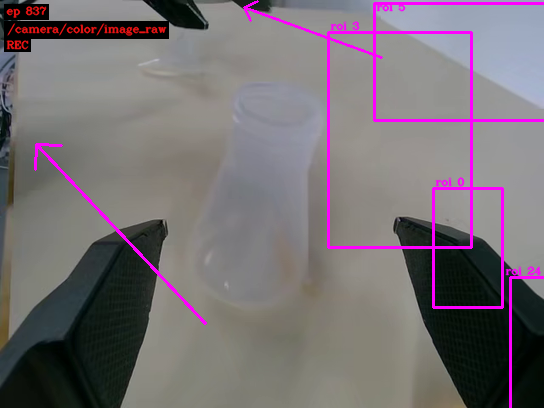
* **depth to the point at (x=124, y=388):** 7.1 cm.
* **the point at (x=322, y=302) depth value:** 19.5 cm.
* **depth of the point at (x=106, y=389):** 6.3 cm.
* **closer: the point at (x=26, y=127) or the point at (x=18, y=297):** The point at (x=18, y=297).
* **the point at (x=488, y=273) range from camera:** 6.4 cm.
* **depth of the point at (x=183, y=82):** 37.6 cm.
